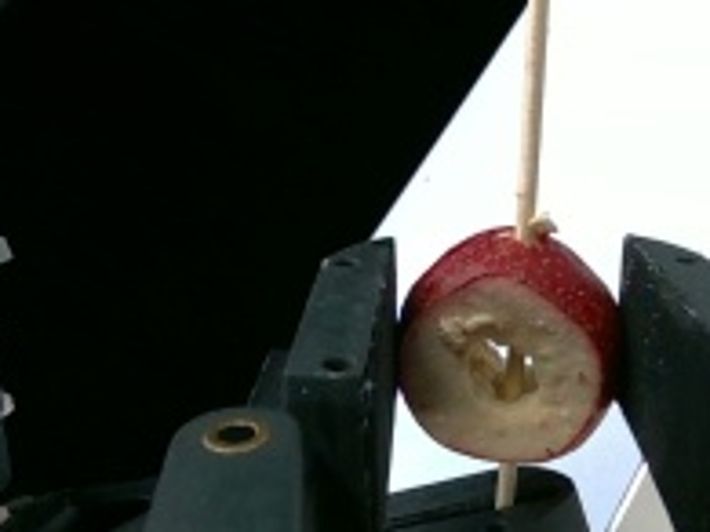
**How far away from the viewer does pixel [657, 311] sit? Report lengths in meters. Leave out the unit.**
0.083

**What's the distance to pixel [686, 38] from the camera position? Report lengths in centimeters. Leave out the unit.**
34.9

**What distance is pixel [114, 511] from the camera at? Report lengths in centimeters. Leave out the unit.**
13.8

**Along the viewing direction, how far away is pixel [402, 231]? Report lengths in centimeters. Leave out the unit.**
49.0

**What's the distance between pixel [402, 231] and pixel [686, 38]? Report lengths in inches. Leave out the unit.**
8.1

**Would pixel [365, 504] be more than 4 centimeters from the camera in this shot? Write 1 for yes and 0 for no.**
1

